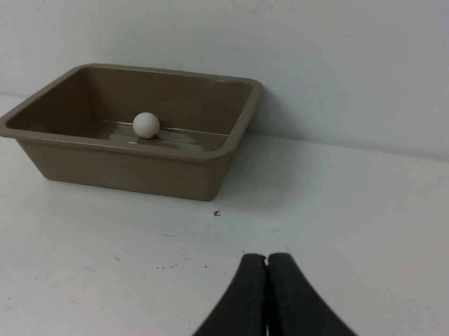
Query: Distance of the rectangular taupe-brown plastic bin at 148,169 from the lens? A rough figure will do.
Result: 514 mm
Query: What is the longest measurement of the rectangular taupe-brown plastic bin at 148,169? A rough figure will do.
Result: 309 mm
